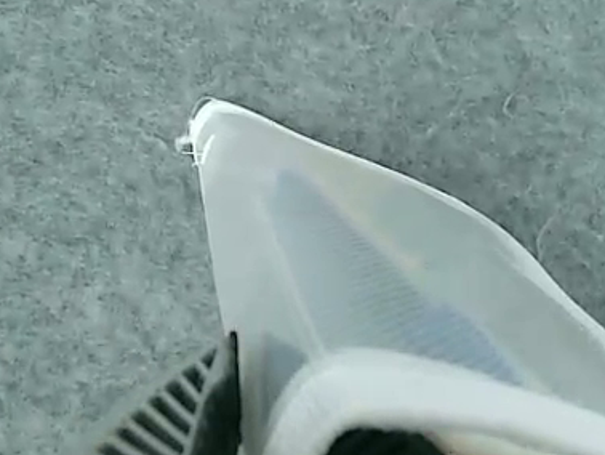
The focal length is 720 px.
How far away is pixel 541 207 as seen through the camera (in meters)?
0.293

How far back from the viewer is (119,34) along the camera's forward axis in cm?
28.5

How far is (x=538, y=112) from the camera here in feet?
0.995

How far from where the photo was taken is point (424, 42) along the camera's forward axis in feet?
0.995

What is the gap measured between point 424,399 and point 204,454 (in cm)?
3.3

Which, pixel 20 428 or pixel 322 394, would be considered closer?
pixel 322 394

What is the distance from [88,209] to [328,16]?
0.123 m

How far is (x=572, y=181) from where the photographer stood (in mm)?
298

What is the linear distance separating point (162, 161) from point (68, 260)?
0.165 ft

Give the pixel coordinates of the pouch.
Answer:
(418, 292)

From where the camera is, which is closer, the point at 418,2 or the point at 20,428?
the point at 20,428

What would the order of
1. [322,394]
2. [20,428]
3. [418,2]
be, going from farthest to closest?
[418,2] → [20,428] → [322,394]

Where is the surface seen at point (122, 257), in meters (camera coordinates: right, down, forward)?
(-0.066, 0.011, 0.266)

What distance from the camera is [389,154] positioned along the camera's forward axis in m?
0.290

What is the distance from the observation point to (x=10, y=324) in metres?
0.255

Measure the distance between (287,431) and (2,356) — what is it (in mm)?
181

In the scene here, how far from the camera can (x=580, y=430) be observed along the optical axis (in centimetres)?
11.6

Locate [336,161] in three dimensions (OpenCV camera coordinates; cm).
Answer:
(1.3, -2.5, 27.5)
